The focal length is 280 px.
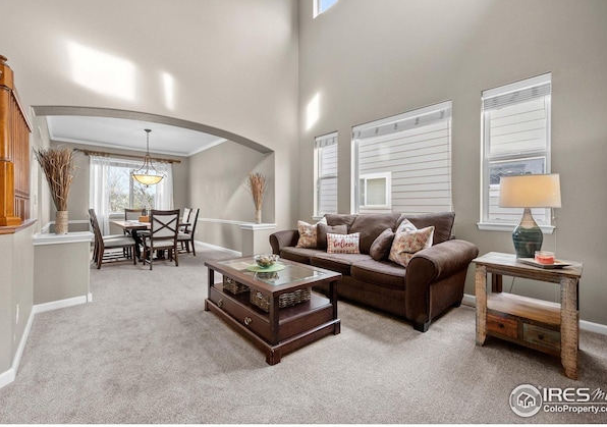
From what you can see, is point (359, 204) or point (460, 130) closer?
point (460, 130)

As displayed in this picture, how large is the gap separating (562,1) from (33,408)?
4.74m

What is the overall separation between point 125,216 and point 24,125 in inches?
184

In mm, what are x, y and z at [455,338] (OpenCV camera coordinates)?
(1184, 973, 2121)

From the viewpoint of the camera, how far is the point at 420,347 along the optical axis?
2012 millimetres

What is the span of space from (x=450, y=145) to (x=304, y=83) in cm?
303

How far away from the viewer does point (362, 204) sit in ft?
13.8

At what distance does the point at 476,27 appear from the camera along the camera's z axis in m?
3.01

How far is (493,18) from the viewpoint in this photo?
2875 millimetres

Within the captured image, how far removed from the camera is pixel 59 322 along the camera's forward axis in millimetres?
2514

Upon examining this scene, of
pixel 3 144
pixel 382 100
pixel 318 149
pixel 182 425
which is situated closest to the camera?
pixel 182 425

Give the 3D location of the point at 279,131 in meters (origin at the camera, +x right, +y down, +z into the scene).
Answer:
(-0.41, -1.44, 4.97)

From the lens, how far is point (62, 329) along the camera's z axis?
7.76 feet

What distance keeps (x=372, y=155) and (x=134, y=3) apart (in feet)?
12.0

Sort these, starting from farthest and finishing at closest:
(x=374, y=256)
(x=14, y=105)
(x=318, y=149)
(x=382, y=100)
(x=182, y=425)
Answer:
1. (x=318, y=149)
2. (x=382, y=100)
3. (x=374, y=256)
4. (x=14, y=105)
5. (x=182, y=425)

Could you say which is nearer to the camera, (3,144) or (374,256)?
(3,144)

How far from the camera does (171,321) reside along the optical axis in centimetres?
252

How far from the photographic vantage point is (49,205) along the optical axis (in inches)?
250

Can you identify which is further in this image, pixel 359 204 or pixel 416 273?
pixel 359 204

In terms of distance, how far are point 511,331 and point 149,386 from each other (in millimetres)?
2351

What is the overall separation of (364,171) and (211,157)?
15.2 ft

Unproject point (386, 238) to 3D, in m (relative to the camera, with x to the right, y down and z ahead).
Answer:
(0.91, 0.28, 3.02)

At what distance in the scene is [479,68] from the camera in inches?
116
